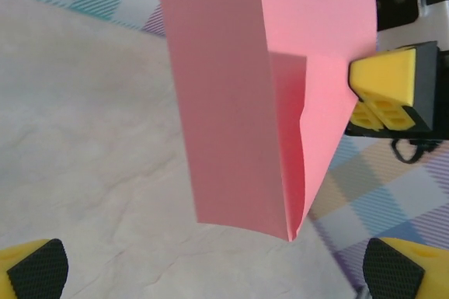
can u tell if the pink paper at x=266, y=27 is left or right of gripper -> right
How far should the end effector advance along its axis to be level with the pink paper in inches? -> 3.3
Should the arm shift up or down, in the image from its camera, to be aimed at the pink paper? -> up
